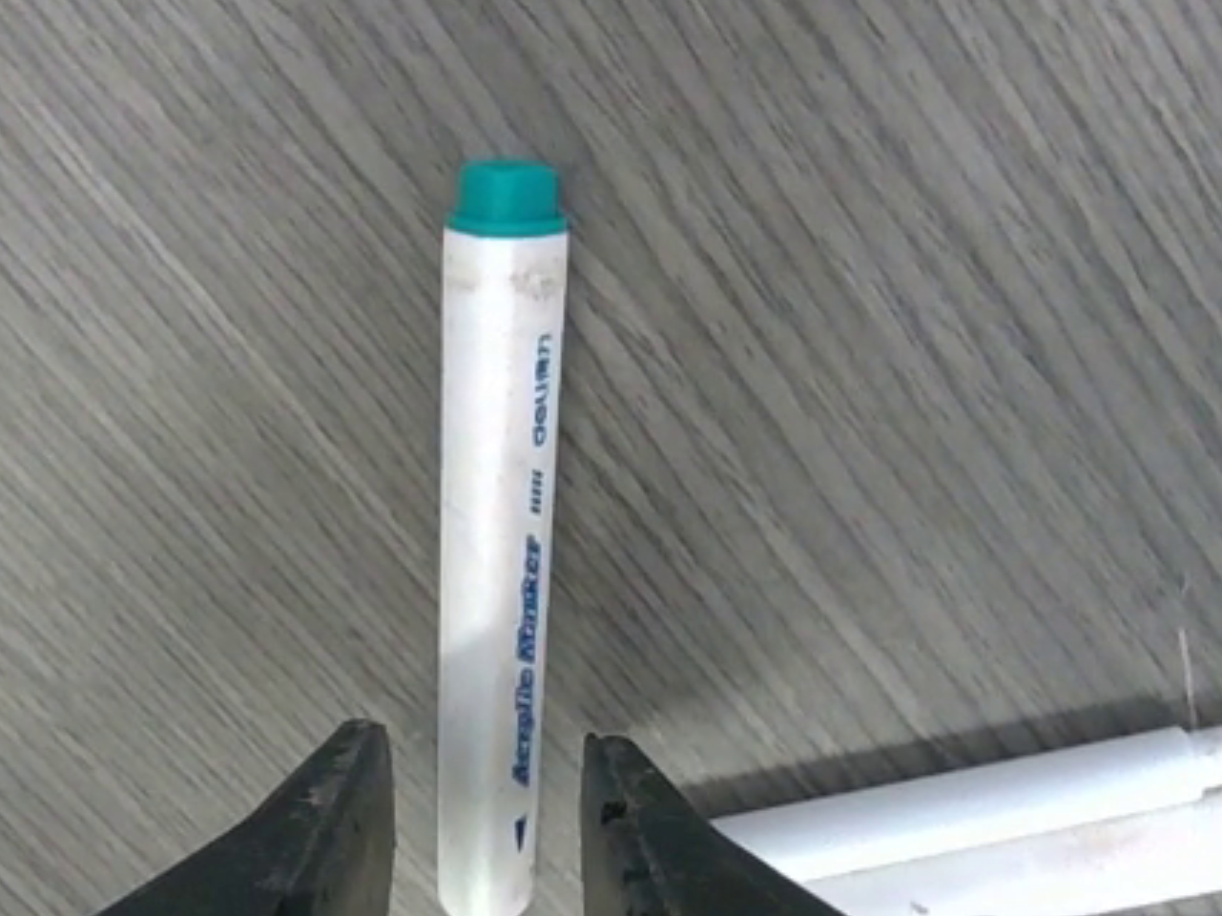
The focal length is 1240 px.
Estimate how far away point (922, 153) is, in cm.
12.9
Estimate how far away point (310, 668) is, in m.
0.158
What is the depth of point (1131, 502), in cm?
14.2
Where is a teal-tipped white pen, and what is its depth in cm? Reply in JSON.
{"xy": [505, 241], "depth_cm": 12.5}
